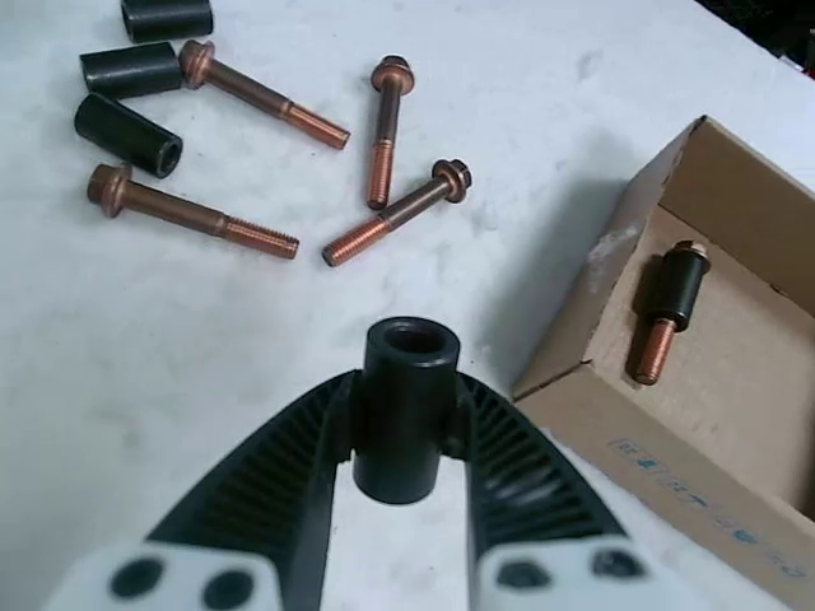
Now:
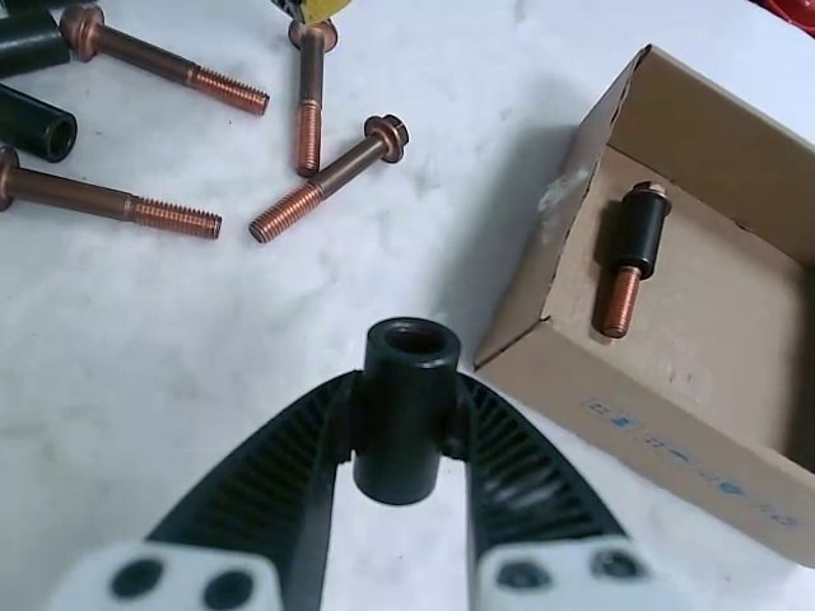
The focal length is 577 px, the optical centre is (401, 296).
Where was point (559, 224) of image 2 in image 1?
[606, 276]
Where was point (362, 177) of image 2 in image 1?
[426, 214]
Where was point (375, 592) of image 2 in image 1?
[408, 594]
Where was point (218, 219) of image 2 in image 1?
[296, 242]
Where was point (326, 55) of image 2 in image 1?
[403, 98]
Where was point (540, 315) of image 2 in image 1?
[582, 357]
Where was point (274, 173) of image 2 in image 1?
[348, 204]
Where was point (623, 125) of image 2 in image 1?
[673, 187]
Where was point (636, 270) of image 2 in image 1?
[671, 323]
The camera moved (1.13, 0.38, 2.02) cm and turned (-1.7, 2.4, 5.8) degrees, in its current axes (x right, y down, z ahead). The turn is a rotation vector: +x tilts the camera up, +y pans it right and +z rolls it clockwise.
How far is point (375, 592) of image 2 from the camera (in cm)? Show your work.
Same point in image 1: (408, 594)
Lens distortion: small
Corrected for the turn = (408, 594) rotated by (1.7, -2.4, -5.8) degrees = (413, 571)
Disparity in x = 413 - 375 = 38 px
Pixels from centre = 413 - 401 = 12 px
Depth = (focal length × move right - pixels from centre × move ahead) / disparity = (577 × 1.13 - 12 × 2.02) / 38 = (652.01 - 24.24) / 38 = 627.77 / 38 = 16.5 cm
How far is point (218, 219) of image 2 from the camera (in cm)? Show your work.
Same point in image 1: (296, 242)
Lens distortion: small
Corrected for the turn = (296, 242) rotated by (1.7, -2.4, -5.8) degrees = (265, 236)
Disparity in x = 265 - 218 = 47 px
Pixels from centre = 265 - 401 = -136 px
Depth = (focal length × move right - pixels from centre × move ahead) / disparity = (577 × 1.13 - (-136) × 2.02) / 47 = (652.01 - (-274.72)) / 47 = 926.73 / 47 = 19.7 cm
